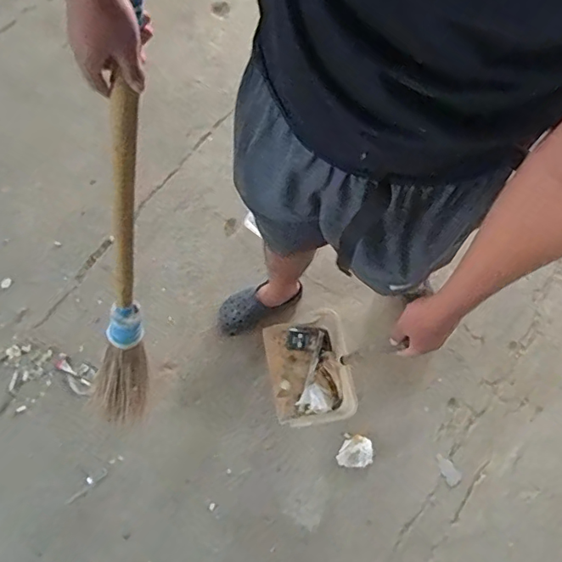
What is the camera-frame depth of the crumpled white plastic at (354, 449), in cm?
133.1
